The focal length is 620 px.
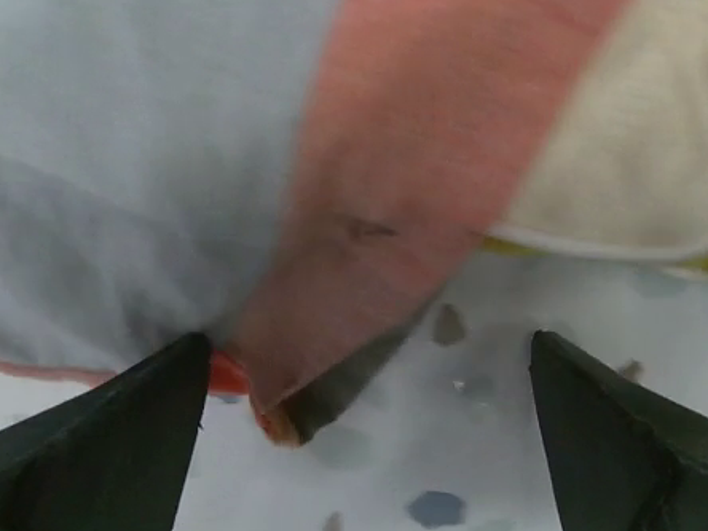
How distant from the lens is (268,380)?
154 millimetres

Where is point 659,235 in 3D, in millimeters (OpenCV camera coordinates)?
(61, -6, 119)

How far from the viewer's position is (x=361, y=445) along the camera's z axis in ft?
0.556

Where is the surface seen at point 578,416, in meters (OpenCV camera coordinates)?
(0.042, 0.028, 0.113)

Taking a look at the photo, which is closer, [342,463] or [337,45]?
[337,45]

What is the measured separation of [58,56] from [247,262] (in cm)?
5.9

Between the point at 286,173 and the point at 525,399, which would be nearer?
the point at 286,173

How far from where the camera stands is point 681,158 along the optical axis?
11.6 centimetres

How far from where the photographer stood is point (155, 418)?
0.397 feet

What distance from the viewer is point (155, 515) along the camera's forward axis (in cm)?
12.1

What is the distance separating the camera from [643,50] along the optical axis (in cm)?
11.4

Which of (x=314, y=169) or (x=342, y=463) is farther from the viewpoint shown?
(x=342, y=463)

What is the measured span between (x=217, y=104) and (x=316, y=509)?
114mm

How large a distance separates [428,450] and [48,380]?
0.360ft

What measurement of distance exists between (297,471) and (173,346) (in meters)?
0.059

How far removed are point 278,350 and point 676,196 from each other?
0.094 meters

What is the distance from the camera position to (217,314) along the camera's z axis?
15.1 cm

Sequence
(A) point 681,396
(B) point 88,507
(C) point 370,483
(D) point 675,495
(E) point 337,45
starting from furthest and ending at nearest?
1. (C) point 370,483
2. (A) point 681,396
3. (E) point 337,45
4. (B) point 88,507
5. (D) point 675,495

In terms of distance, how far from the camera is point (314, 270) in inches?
5.57

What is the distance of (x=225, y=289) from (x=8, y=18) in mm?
73

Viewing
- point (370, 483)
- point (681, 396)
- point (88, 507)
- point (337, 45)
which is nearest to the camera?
point (88, 507)

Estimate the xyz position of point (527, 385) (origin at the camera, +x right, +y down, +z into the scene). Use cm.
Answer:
(4.3, 3.0, 15.4)

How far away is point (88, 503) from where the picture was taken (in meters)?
0.095
